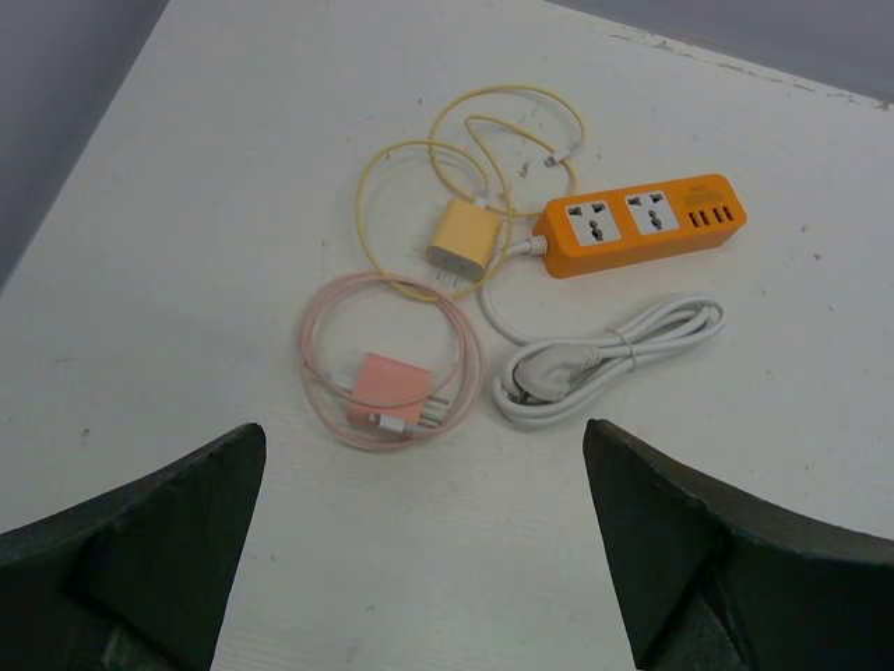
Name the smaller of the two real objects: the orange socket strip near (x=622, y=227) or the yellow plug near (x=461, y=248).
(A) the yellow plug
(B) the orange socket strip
(A)
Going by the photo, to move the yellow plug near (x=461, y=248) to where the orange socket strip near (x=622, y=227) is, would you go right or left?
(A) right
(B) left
(A)
